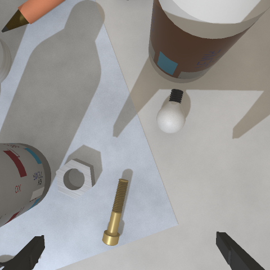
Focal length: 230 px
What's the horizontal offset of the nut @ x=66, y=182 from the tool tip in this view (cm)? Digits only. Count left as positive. +6.1
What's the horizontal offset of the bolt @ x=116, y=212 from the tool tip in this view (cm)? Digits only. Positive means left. +1.3
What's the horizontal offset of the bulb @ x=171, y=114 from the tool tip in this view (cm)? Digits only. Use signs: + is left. -3.7
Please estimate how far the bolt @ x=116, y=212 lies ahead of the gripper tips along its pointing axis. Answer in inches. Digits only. 2.8
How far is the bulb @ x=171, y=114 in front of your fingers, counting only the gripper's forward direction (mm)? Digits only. 73
